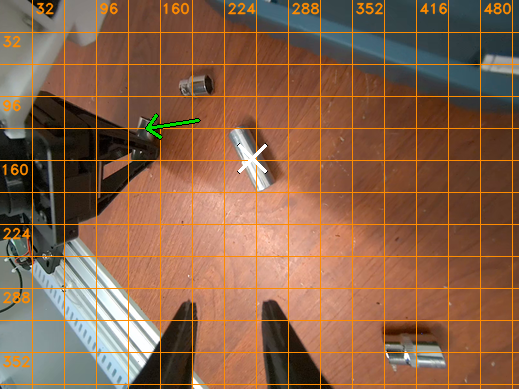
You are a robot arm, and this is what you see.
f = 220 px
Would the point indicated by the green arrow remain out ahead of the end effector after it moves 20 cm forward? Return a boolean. False
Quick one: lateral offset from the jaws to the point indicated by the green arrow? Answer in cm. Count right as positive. -8.2
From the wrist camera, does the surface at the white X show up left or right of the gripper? right
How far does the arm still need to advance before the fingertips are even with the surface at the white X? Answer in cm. 9.0
